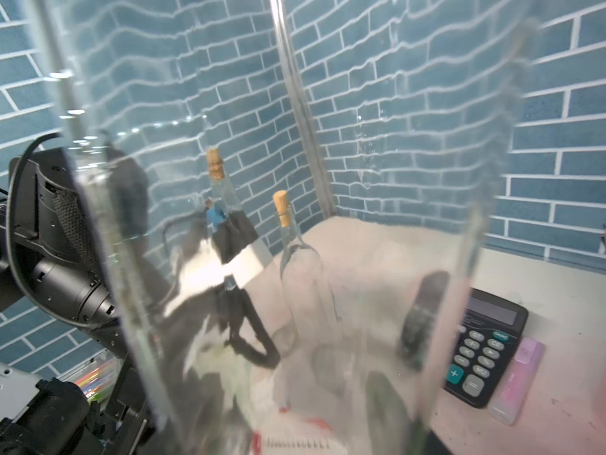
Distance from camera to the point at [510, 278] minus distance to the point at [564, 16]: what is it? about 3.6 inches
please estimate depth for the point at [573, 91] about 15.7 inches
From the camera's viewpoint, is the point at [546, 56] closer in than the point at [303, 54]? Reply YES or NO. YES
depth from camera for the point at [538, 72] about 16.4 inches
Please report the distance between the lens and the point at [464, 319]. about 15.3 inches
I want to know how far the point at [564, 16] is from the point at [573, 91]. about 3.7 inches
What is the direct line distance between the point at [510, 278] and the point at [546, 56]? about 12.6 inches
